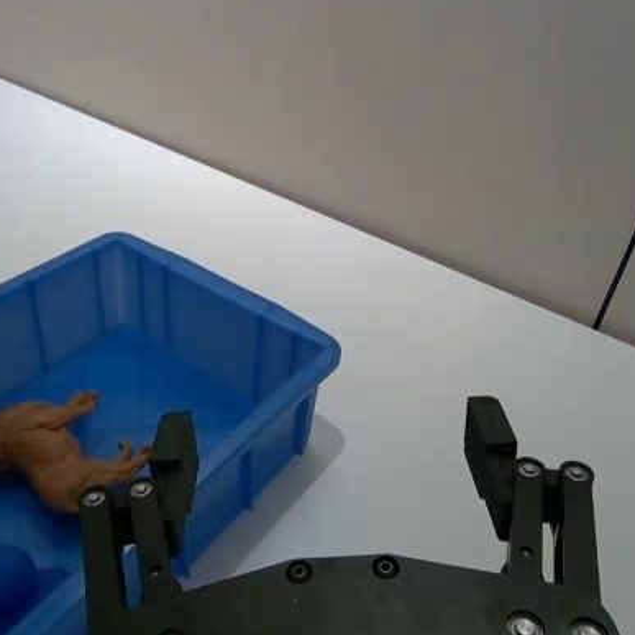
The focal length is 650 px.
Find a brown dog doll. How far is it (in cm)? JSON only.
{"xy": [25, 437], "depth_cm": 31.9}
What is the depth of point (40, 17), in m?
0.753
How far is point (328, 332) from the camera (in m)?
0.472
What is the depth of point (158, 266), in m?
0.397
